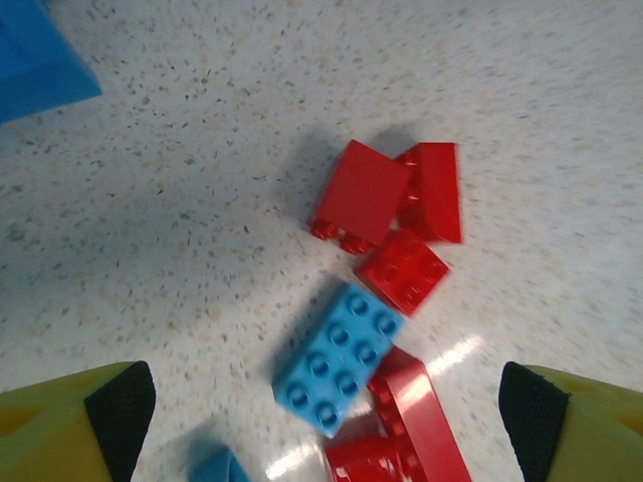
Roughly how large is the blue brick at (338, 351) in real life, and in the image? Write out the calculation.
Real span ~ 6.2 cm
Opposite edges: (297, 414), (375, 297)
Apparent span = sqrt((375 - 297)**2 + (414 - 297)**2) = 141 px
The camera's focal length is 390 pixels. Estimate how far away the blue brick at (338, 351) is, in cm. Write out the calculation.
Distance from the camera = focal length * real span / apparent span = 390 * 6.2 / 141 = 17.1 cm
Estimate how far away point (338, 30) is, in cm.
20.5
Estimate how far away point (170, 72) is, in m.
0.19
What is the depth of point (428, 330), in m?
0.21
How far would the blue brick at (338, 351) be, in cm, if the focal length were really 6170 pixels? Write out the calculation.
Distance from the camera = focal length * real span / apparent span = 6170 * 6.2 / 141 = 271.3 cm
